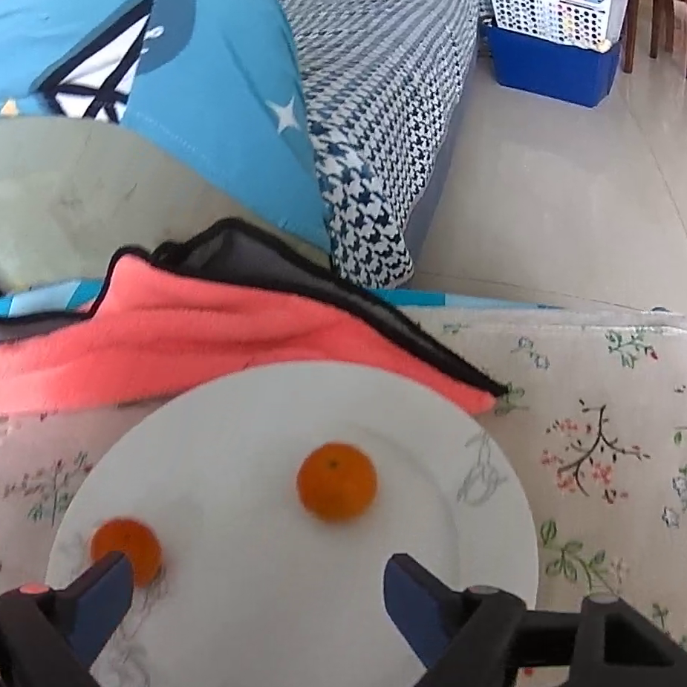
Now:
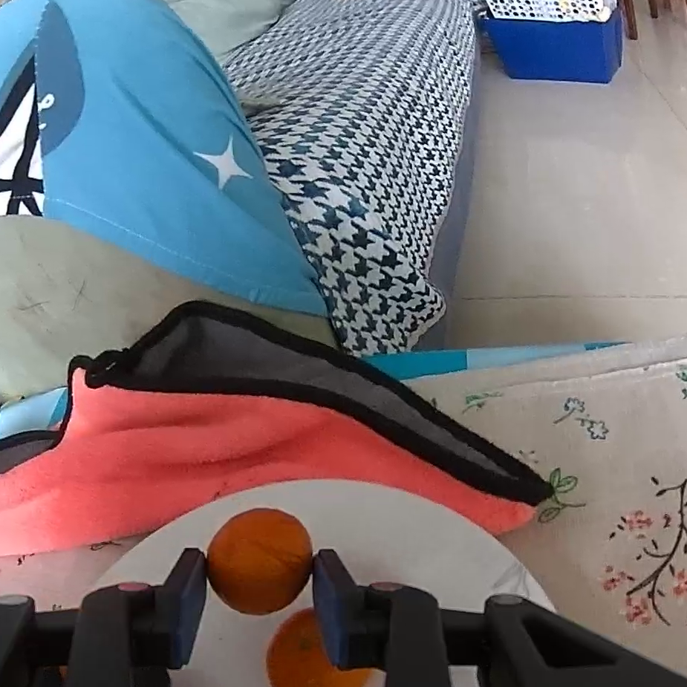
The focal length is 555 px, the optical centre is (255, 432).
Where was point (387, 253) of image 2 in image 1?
[382, 213]
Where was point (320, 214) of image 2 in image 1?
[339, 170]
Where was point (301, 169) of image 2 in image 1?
[328, 132]
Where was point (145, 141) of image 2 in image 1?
[229, 83]
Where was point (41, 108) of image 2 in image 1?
[148, 36]
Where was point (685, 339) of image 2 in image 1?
[615, 313]
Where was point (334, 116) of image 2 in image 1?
[351, 93]
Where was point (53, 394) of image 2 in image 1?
[70, 284]
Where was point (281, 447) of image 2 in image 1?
[302, 337]
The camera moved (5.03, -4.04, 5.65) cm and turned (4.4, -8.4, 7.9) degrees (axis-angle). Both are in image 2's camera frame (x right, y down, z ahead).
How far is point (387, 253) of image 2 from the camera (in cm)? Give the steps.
Same point in image 1: (382, 213)
Lens distortion: too large to triangulate
Depth ~ 35.7 cm
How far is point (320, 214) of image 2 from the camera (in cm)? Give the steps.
Same point in image 1: (339, 170)
Lens distortion: too large to triangulate
Depth ~ 31.4 cm
